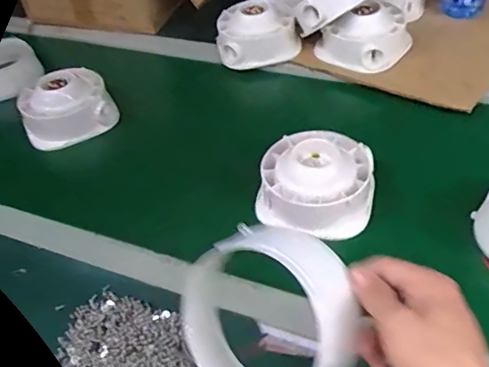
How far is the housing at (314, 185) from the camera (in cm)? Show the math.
Edges: (258, 189), (375, 189)
Real size ≈ 14.4 cm
Size in pixels = 375 - 258 = 117 px
Focal length ≈ 510 px
Distance = focal length · real size / size in pixels = 510 · 14.4 / 117 = 62.8 cm
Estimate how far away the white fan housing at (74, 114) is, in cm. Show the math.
Edges: (23, 125), (109, 93)
Real size ≈ 16.2 cm
Size in pixels = √((109 - 23)² + (125 - 93)²) = 92 px
Distance = focal length · real size / size in pixels = 510 · 16.2 / 92 = 89.8 cm
